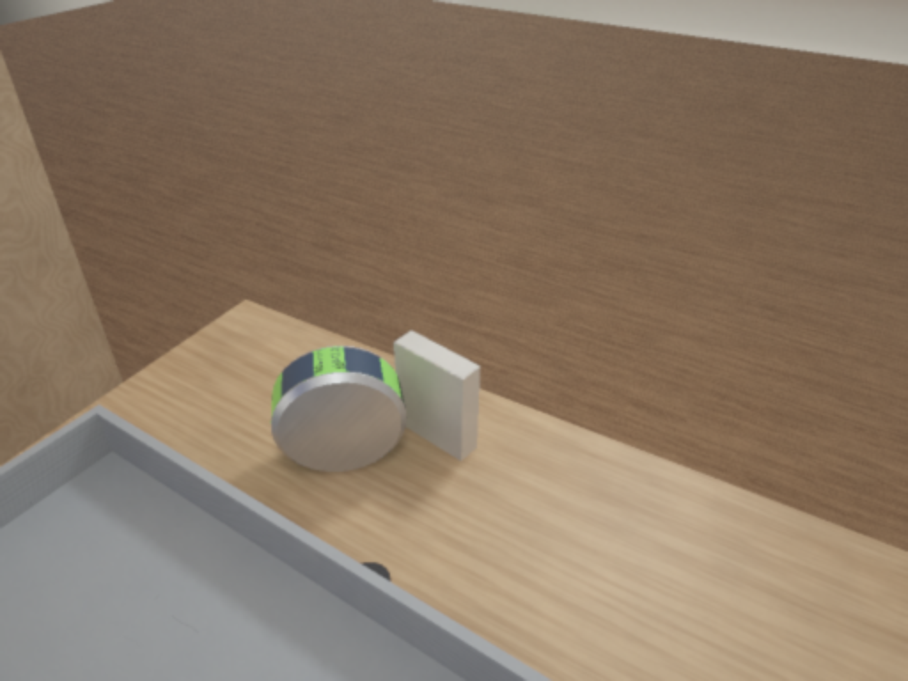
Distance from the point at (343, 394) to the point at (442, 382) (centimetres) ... 6.4 cm
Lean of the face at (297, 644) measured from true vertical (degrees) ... 90°
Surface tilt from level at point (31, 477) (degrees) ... 90°
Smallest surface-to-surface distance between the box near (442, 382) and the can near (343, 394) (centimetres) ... 0.6 cm
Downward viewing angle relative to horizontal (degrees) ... 37°
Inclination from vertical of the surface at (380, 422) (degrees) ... 0°
